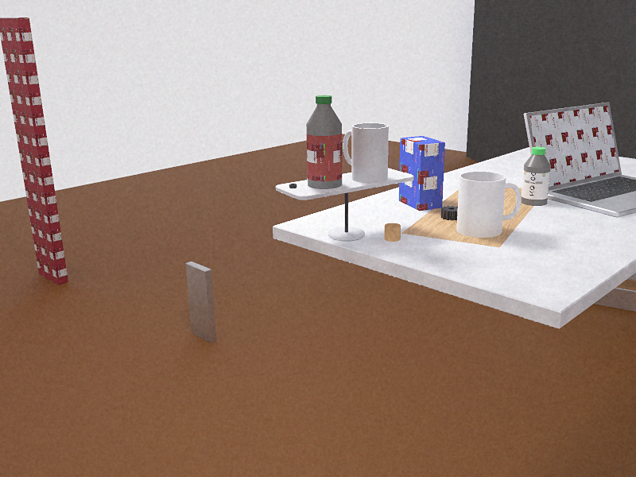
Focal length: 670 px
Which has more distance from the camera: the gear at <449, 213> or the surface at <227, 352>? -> surface at <227, 352>
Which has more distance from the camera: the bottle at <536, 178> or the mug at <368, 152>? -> bottle
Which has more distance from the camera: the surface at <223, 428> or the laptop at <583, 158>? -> surface at <223, 428>
